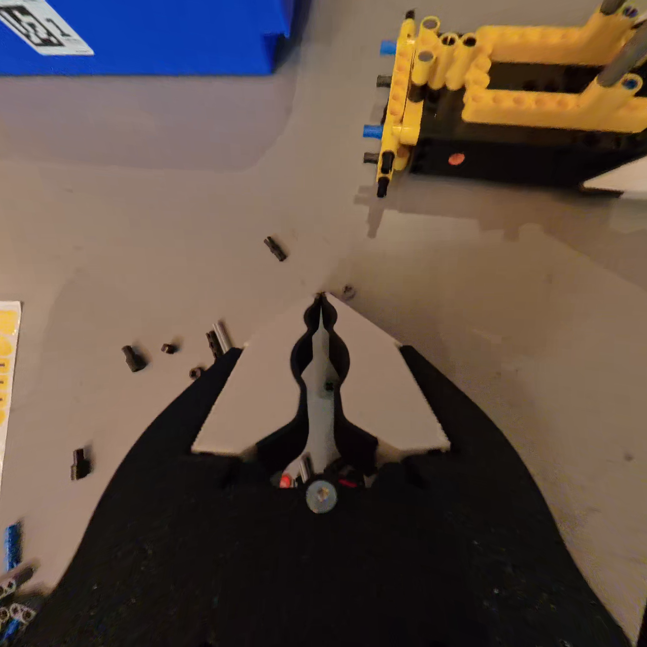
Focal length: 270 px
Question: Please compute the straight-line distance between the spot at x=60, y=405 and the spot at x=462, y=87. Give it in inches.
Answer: ~11.1 in.

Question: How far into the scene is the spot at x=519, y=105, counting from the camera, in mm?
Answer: ~110 mm.

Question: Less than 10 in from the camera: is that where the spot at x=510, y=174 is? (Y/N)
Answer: Y.

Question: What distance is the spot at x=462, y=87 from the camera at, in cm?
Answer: ~12.2 cm.

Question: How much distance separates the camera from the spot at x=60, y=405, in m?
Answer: ~0.170 m.

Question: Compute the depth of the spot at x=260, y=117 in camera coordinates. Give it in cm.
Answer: ~17.0 cm.

